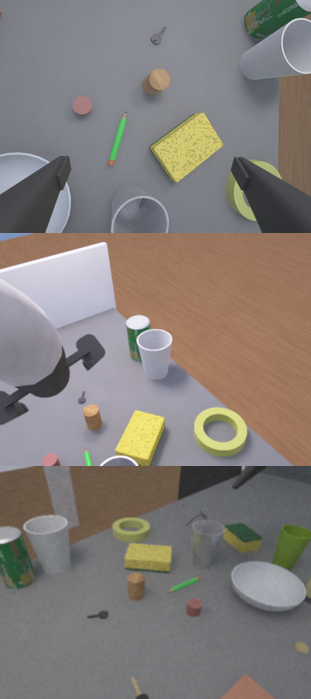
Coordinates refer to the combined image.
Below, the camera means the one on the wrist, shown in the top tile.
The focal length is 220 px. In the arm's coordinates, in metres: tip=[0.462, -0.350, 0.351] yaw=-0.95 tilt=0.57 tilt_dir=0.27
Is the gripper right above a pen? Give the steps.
Pen: pixel (117, 140)
Spot straight below the gripper: (113, 138)
Offset right in the picture ≈ 0.007 m
Offset up in the picture ≈ -0.002 m
Picture right, in the arm's axes = (cos(yaw), sin(yaw)) = (cos(-0.95), sin(-0.95)) = (0.582, -0.813)
Picture up, in the arm's axes = (-sin(yaw), cos(yaw)) = (0.813, 0.582)
Move = offset right × picture right + offset up × picture up = 0.007 × (0.582, -0.813) + (-0.002) × (0.813, 0.582) = (0.002, -0.007) m
Goal = tip + move = (0.462, -0.350) + (0.002, -0.007) = (0.464, -0.357) m
Length of the move = √(0.002² + (-0.007)²) = 0.007 m
Lined up (within 0.02 m)? 0.007 < 0.02, so yes
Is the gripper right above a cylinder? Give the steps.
Cylinder: pixel (82, 105)
Spot straight below the gripper: (113, 138)
Offset right in the picture ≈ -0.051 m
Offset up in the picture ≈ 0.055 m
Picture right, in the arm's axes = (cos(yaw), sin(yaw)) = (cos(-0.95), sin(-0.95)) = (0.582, -0.813)
Picture up, in the arm's axes = (-sin(yaw), cos(yaw)) = (0.813, 0.582)
Move = offset right × picture right + offset up × picture up = -0.051 × (0.582, -0.813) + 0.055 × (0.813, 0.582) = (0.015, 0.073) m
Goal = tip + move = (0.462, -0.350) + (0.015, 0.073) = (0.477, -0.277) m
Length of the move = √(0.015² + 0.073²) = 0.075 m
Lined up (within 0.02 m)? 0.075 ≥ 0.02, so no
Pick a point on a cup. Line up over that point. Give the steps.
Cup: pixel (137, 212)
Spot straight below the gripper: (113, 138)
Offset right in the picture ≈ 0.043 m
Offset up in the picture ≈ -0.125 m
Picture right, in the arm's axes = (cos(yaw), sin(yaw)) = (cos(-0.95), sin(-0.95)) = (0.582, -0.813)
Picture up, in the arm's axes = (-sin(yaw), cos(yaw)) = (0.813, 0.582)
Move = offset right × picture right + offset up × picture up = 0.043 × (0.582, -0.813) + (-0.125) × (0.813, 0.582) = (-0.077, -0.108) m
Goal = tip + move = (0.462, -0.350) + (-0.077, -0.108) = (0.385, -0.458) m
Length of the move = √((-0.077)² + (-0.108)²) = 0.133 m
Lined up to begin with (within 0.02 m)? 0.133 ≥ 0.02, so no
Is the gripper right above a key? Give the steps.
Key: pixel (158, 37)
Spot straight below the gripper: (113, 138)
Offset right in the picture ≈ 0.080 m
Offset up in the picture ≈ 0.190 m
Picture right, in the arm's axes = (cos(yaw), sin(yaw)) = (cos(-0.95), sin(-0.95)) = (0.582, -0.813)
Picture up, in the arm's axes = (-sin(yaw), cos(yaw)) = (0.813, 0.582)
Move = offset right × picture right + offset up × picture up = 0.080 × (0.582, -0.813) + 0.190 × (0.813, 0.582) = (0.201, 0.046) m
Goal = tip + move = (0.462, -0.350) + (0.201, 0.046) = (0.663, -0.304) m
Length of the move = √(0.201² + 0.046²) = 0.206 m
Lined up (within 0.02 m)? 0.206 ≥ 0.02, so no
